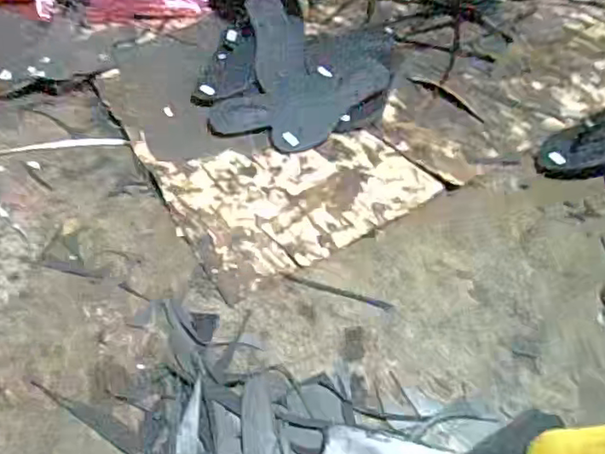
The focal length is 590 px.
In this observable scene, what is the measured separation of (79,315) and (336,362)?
1.160 feet

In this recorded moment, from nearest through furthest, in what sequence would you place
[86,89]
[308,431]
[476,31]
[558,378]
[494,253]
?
[308,431], [558,378], [494,253], [86,89], [476,31]

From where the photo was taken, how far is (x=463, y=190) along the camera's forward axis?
0.969 meters

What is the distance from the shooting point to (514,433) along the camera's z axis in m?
0.703

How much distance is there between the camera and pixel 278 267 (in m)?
0.847

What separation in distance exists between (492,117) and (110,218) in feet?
2.253

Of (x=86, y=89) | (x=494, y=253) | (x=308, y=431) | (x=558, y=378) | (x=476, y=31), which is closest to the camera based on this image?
(x=308, y=431)

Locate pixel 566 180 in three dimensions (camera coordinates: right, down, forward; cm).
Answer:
(41.1, -7.1, 99.5)

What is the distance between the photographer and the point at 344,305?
824 mm

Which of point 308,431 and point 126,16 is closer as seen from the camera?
point 308,431

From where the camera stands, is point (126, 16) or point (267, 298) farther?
point (126, 16)

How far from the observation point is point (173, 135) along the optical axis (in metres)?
1.024

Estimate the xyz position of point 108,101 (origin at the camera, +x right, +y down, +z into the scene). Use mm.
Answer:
(-370, -236, 1100)

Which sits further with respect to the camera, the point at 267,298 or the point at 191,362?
the point at 267,298

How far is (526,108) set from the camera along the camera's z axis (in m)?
1.110

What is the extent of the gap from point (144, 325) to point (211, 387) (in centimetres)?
13.7

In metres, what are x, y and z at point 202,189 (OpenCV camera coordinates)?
(-0.162, -0.058, 0.934)

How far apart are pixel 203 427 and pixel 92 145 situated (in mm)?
572

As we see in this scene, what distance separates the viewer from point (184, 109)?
107.1 centimetres

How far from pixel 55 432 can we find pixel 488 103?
2.964 ft

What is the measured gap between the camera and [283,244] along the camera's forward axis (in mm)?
871

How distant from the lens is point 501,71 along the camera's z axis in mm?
1186

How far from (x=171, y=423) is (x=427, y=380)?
1.051 feet
